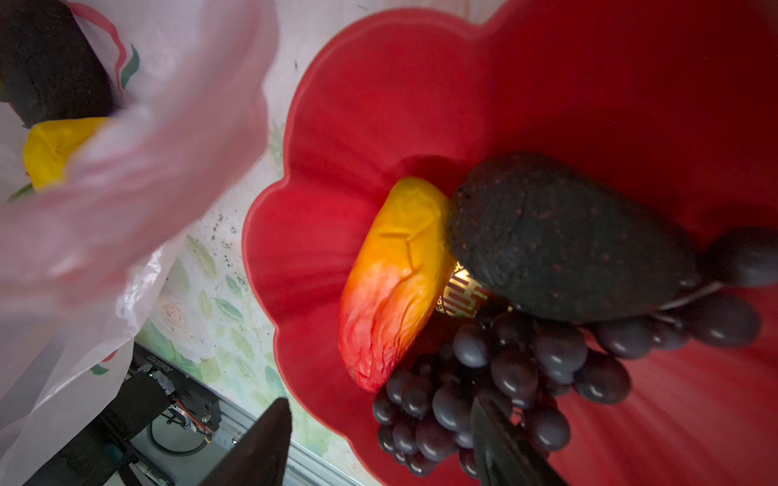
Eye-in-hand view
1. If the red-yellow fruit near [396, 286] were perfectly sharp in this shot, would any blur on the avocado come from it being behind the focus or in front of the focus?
in front of the focus
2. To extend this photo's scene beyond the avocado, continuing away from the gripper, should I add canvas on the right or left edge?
right
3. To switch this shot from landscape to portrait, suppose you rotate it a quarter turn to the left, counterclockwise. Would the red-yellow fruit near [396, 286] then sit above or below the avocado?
below
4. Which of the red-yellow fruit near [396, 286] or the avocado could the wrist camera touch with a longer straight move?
the red-yellow fruit
